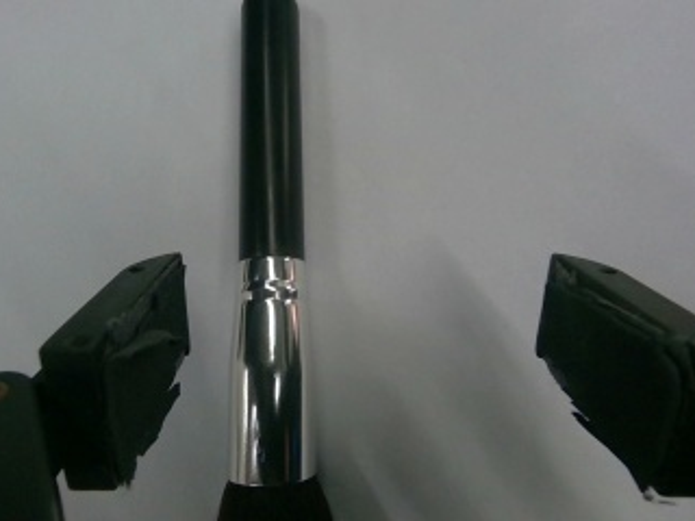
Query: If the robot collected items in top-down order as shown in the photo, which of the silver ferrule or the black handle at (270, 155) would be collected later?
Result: the silver ferrule
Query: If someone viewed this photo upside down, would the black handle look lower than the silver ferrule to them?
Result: yes
